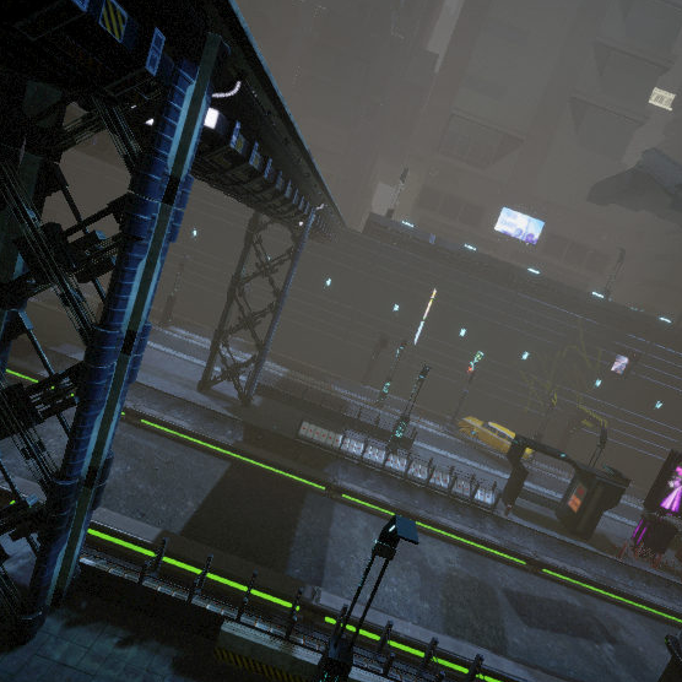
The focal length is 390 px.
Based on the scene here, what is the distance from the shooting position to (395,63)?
143 feet

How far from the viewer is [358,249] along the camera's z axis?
32530 mm

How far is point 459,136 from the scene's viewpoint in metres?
44.9

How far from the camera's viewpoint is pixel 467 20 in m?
44.9

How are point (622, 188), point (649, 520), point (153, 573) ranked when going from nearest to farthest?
point (153, 573), point (649, 520), point (622, 188)

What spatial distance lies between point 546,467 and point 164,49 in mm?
33493

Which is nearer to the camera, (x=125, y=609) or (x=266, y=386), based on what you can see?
(x=125, y=609)

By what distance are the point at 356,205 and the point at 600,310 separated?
96.7 feet

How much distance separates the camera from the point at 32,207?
6.76m

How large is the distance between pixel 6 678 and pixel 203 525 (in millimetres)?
6766

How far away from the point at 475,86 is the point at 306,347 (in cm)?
3598

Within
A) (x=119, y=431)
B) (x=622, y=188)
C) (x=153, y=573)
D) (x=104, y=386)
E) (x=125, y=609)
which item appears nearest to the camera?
(x=104, y=386)

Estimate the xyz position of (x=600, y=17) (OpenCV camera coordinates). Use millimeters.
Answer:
(28321, -35292, 41170)

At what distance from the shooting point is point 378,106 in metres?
44.6

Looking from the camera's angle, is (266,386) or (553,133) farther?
(553,133)

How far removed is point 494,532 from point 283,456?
11.2 metres

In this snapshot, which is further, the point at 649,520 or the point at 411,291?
the point at 411,291

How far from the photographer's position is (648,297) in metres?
42.4

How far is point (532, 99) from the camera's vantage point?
43057mm

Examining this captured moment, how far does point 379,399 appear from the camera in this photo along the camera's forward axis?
2962cm

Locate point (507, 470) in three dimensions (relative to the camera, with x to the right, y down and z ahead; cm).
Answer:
(1134, 877, 2666)

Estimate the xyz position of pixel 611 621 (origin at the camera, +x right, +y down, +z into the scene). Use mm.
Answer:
(11647, 12026, 16900)

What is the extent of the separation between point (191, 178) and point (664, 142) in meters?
68.4
